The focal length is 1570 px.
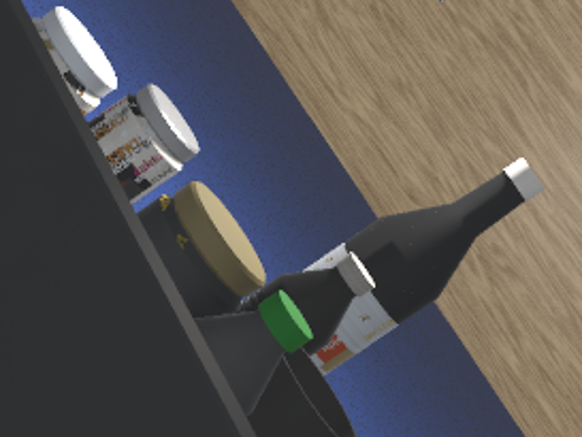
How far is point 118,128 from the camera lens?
1185mm

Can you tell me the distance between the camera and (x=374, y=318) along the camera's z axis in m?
1.195

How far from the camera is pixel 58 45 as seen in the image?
42.12 inches

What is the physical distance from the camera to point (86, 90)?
3.561 ft

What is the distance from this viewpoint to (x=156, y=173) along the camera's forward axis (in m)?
1.196

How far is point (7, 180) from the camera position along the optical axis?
0.406m
